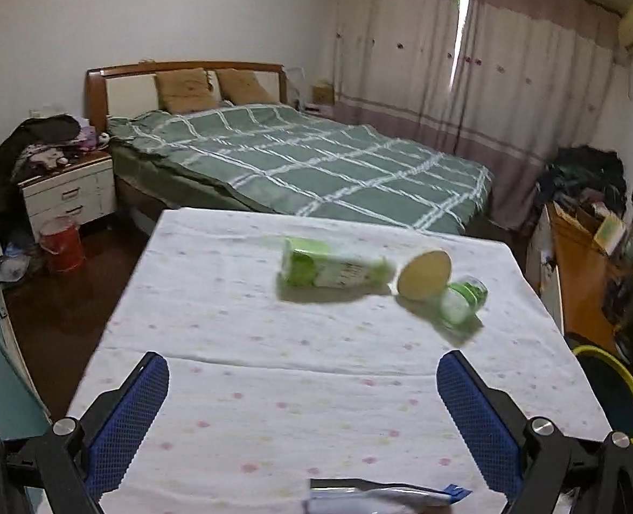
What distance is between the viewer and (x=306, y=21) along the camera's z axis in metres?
2.833

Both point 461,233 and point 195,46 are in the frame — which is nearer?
point 461,233

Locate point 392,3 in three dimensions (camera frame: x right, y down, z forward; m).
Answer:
(0.817, -2.588, 2.586)

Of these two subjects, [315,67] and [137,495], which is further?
[315,67]

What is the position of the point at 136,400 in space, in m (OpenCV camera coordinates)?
(-0.053, 0.043, 0.081)

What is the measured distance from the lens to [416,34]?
103.54 inches

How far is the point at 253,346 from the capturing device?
1.078 ft

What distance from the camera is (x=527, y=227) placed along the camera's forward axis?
2.632 meters

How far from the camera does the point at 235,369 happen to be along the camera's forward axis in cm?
29.9

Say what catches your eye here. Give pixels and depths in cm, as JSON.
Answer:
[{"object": "green carton", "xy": [329, 269], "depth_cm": 40.9}, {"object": "squeezed tube", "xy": [372, 504], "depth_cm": 18.7}, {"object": "worktop", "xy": [248, 342], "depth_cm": 33.2}, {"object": "small green-capped bottle", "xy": [461, 300], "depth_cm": 38.4}]

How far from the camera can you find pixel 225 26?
2.198 meters

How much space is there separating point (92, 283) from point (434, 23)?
3489 millimetres

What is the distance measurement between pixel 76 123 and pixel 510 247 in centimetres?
326.1

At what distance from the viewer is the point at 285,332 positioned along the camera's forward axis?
1.159ft

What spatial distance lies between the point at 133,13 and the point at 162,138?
108.8 centimetres

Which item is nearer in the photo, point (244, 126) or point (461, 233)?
point (461, 233)

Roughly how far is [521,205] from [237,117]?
256.5cm

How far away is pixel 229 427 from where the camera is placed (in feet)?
0.804
